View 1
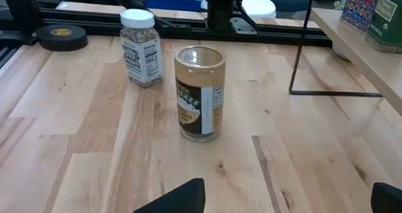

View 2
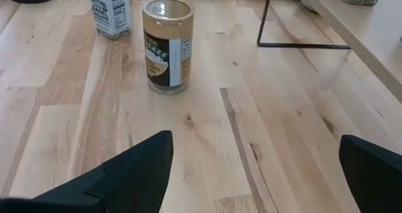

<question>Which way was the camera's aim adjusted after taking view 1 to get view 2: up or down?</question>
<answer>Down.</answer>
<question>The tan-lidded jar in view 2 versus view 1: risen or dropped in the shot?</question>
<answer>Risen.</answer>
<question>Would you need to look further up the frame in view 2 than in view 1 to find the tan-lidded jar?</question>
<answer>Yes.</answer>
